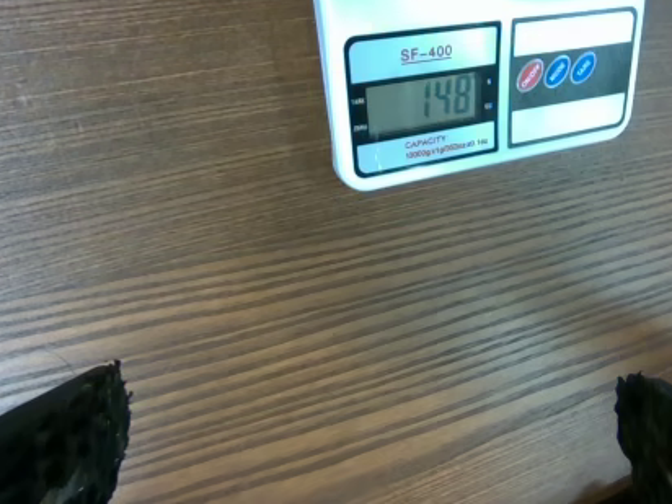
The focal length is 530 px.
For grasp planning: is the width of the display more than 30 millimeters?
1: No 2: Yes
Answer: 1: No
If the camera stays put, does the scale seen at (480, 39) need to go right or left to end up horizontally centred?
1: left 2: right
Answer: 1: left
